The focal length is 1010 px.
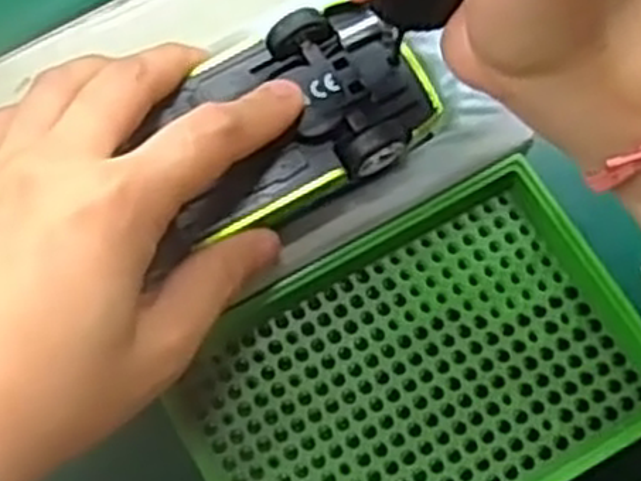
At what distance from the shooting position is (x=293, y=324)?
1.060 ft

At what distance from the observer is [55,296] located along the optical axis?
0.240 m

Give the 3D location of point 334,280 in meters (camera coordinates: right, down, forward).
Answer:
(0.004, 0.013, 0.327)

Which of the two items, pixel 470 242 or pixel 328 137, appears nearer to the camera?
pixel 328 137

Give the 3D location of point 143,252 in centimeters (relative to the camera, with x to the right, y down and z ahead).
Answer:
(-4.5, 0.3, 25.1)

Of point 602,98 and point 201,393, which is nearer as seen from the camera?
point 602,98

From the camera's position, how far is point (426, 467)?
1.030 ft

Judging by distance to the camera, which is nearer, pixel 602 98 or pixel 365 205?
pixel 602 98

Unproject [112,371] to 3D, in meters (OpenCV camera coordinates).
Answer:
(-0.052, 0.033, 0.250)

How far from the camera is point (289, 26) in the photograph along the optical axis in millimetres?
315

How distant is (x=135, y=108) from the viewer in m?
0.276

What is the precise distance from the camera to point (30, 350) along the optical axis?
0.777ft

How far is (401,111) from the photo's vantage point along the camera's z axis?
1.029 ft

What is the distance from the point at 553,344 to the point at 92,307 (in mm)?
155

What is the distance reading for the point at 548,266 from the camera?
337 millimetres

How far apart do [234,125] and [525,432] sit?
0.132m

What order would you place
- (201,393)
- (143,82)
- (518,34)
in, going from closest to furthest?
(518,34), (143,82), (201,393)

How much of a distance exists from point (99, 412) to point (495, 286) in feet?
0.463

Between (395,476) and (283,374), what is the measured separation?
44 mm

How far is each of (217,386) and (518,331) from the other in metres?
0.096

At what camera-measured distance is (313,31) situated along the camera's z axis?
0.318 meters

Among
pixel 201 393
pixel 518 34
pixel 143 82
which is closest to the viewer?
pixel 518 34

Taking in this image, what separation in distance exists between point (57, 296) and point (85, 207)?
0.076ft
